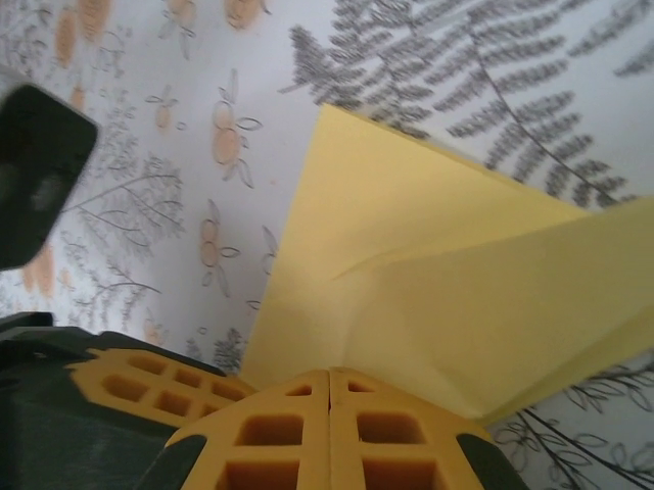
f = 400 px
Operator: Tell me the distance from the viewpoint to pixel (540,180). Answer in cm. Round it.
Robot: Around 7 centimeters.
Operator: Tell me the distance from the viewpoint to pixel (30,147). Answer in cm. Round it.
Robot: Around 9 centimeters.
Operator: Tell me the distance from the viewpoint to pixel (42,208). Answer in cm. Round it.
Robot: Around 10 centimeters.
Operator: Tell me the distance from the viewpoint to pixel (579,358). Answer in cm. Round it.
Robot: Around 7 centimeters.
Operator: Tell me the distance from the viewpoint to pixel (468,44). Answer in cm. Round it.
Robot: Around 8 centimeters.
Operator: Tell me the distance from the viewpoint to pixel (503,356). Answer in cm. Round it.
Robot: Around 7 centimeters.
